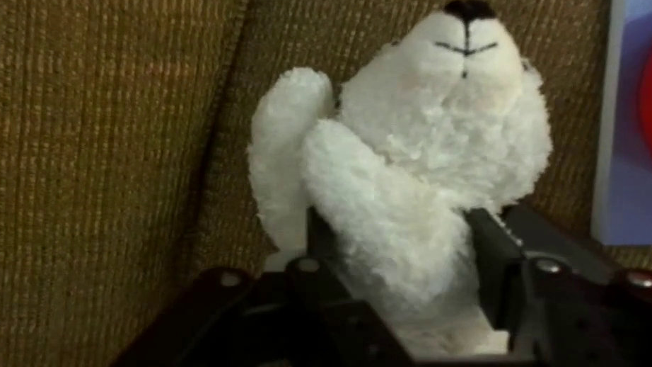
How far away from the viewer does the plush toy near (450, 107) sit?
The depth is 15.2 cm.
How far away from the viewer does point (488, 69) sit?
The depth is 15.0 cm.
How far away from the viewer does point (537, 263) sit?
The depth is 12.9 cm.
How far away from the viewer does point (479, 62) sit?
The depth is 14.9 cm.
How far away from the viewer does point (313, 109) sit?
The depth is 18.1 cm.
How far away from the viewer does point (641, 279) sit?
The depth is 12.1 cm.
